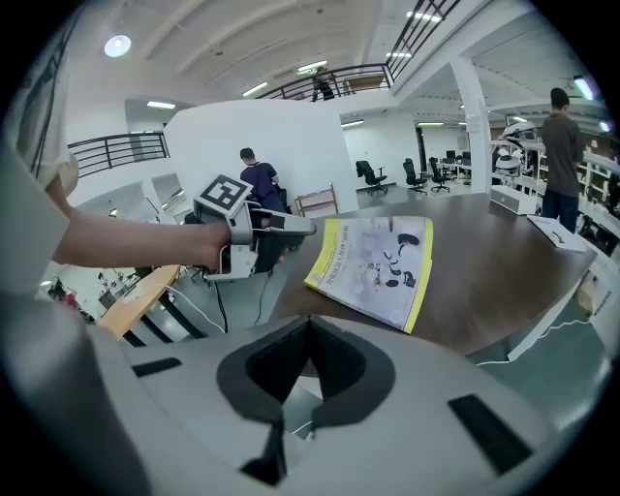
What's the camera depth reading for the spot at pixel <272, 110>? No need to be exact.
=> 1.98 m
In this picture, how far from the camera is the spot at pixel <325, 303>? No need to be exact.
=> 0.31 m
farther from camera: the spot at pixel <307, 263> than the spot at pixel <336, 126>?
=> no
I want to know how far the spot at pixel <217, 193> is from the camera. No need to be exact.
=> 0.18 m
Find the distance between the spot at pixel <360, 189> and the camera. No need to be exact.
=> 4.71 m
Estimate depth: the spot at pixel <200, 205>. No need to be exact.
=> 0.18 m
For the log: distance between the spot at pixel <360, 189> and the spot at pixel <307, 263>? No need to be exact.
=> 5.00 m
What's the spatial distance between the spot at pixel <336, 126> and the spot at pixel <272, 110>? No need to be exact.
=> 1.15 m
